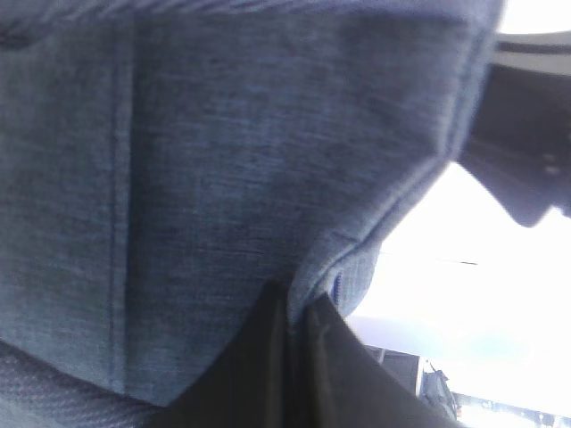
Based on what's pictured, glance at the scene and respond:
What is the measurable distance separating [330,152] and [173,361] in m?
0.08

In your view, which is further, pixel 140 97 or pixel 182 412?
pixel 140 97

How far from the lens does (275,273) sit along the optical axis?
0.13m

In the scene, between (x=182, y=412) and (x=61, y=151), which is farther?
(x=61, y=151)

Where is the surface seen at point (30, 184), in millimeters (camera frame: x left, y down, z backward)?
(72, -4, -126)

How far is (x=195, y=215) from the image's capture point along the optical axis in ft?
0.41

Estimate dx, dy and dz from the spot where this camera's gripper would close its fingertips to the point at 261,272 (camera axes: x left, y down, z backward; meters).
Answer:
(0.010, -0.014, -0.006)

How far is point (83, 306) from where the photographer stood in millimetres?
128

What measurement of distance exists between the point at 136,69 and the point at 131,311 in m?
0.07

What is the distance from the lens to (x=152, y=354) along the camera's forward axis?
0.13 meters

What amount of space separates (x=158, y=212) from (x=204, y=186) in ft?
0.05

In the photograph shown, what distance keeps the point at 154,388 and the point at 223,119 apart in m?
0.08

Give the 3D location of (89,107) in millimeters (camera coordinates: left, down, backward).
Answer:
(54, -26, -123)

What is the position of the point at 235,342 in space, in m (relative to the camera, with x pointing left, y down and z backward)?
(0.010, 0.028, -0.086)

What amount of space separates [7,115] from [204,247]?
67 mm

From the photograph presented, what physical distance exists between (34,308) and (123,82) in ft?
0.23

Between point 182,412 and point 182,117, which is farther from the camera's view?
point 182,117

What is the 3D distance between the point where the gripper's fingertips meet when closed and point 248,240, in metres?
0.03

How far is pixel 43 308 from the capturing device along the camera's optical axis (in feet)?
0.42

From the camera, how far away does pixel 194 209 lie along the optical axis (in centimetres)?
12.4

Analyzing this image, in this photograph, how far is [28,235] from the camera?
126 mm

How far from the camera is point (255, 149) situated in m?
0.12

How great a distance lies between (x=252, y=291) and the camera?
0.13 metres
